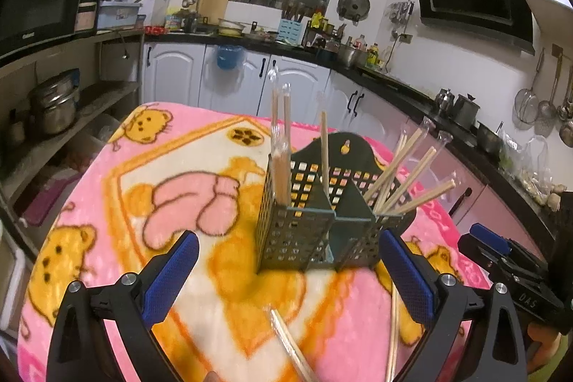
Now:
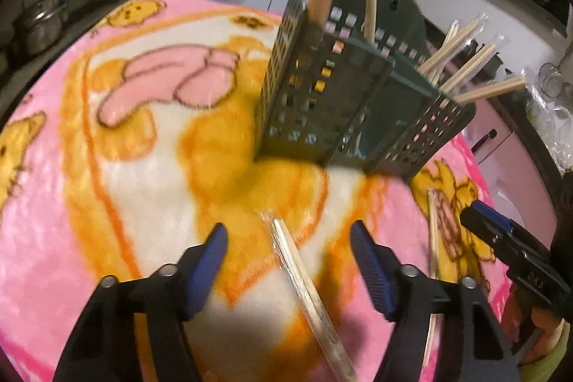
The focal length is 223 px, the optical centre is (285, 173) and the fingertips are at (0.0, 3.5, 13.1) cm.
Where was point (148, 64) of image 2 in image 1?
[170, 193]
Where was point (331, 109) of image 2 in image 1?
[301, 242]
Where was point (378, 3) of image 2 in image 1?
[329, 158]
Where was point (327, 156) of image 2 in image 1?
[305, 266]
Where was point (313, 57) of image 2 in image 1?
[283, 221]
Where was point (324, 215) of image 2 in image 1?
[304, 304]
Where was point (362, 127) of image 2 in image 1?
[327, 243]
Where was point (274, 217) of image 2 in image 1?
[271, 308]
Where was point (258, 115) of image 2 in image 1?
[257, 241]
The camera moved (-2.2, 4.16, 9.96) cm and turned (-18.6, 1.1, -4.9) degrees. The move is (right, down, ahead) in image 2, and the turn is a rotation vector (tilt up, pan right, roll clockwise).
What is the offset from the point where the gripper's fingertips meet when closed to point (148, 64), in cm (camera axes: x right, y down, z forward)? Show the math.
In image 1: (170, 193)
Lens distortion: too large to triangulate
Depth by eye ≈ 20.0 cm
Right of the camera ≈ -16.0 cm
Down from the camera ≈ -12.8 cm
From the fingertips = (right, down, depth) - fingertips = (-16.0, -12.8, 20.0) - (0.0, 3.5, 13.1) = (-16.0, -16.3, 6.9) cm
Between the fingers? no
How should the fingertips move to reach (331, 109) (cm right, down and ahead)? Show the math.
In image 1: (301, 242)
Lens distortion: too large to triangulate
Depth by eye ≈ 14.3 cm
Right of the camera ≈ 3.1 cm
Down from the camera ≈ -4.3 cm
From the fingertips = (right, down, depth) - fingertips = (3.1, -4.3, 14.3) - (0.0, 3.5, 13.1) = (3.1, -7.8, 1.2) cm
Between the fingers? no
